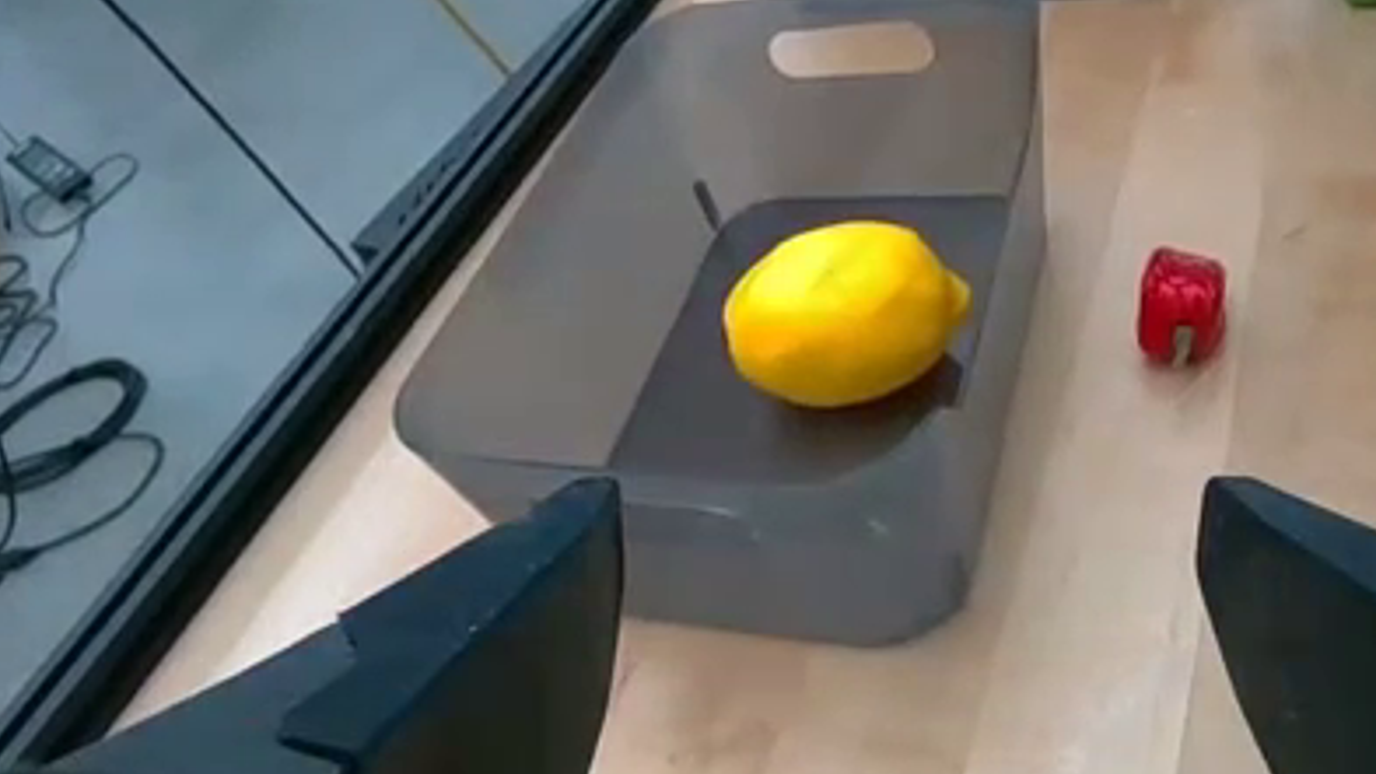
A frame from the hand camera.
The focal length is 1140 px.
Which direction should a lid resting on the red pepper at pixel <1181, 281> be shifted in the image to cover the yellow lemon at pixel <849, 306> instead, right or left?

Left

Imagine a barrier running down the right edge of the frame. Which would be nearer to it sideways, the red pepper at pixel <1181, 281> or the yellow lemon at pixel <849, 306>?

The red pepper

